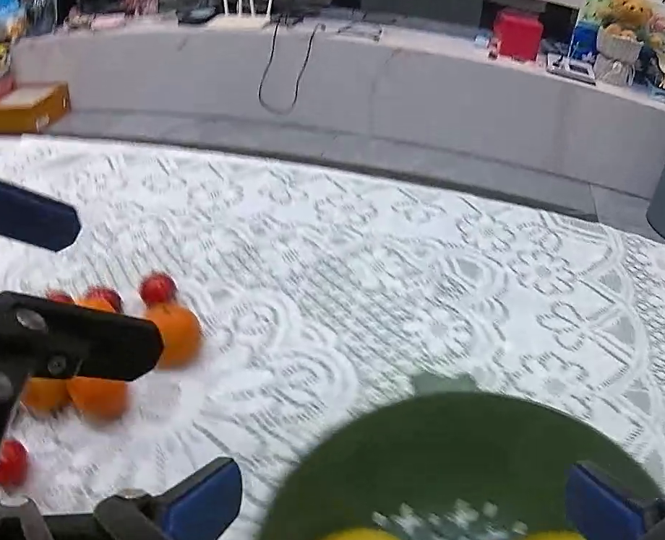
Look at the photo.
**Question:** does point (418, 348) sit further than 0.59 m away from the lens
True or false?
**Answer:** false

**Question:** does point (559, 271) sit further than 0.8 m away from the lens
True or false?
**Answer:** false

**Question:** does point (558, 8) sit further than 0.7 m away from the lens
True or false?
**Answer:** true

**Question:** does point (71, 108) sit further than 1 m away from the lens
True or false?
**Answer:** true

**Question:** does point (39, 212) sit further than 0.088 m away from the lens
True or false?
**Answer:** true

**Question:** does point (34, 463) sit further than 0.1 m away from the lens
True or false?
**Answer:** true

